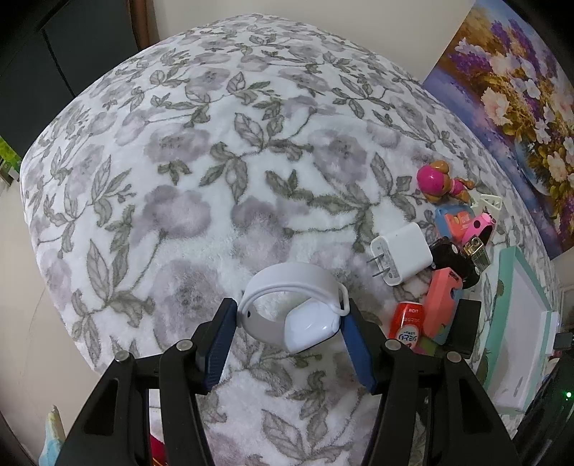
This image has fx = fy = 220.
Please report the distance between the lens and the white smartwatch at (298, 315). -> About 126 mm.
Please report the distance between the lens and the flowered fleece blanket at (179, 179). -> About 173 mm.
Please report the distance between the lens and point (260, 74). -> About 229 mm.
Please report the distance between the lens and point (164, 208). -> About 164 mm.
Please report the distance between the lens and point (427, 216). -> About 201 mm.
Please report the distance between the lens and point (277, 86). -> About 222 mm.
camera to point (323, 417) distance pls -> About 135 mm from the camera.
